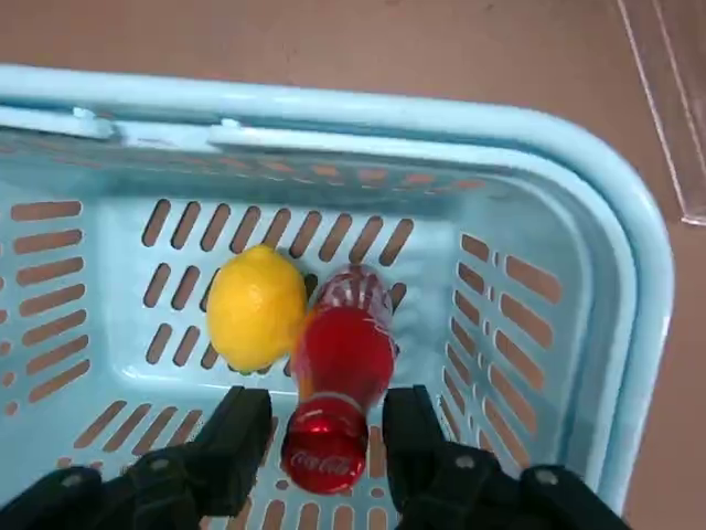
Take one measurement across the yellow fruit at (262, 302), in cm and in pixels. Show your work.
Real size ≈ 7.3 cm
Edge pixels: (215, 349), (296, 269)
Size in the image = √((296 - 215)² + (349 - 269)²) = 114 px
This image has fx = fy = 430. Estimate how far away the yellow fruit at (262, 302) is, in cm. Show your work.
Depth = focal length × real size / size in the image = 430 × 7.3 / 114 = 27.5 cm
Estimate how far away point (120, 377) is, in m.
0.328
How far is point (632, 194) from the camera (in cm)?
12.1
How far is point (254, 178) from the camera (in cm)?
29.6
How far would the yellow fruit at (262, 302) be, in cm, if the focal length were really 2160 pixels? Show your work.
Depth = focal length × real size / size in the image = 2160 × 7.3 / 114 = 138.3 cm
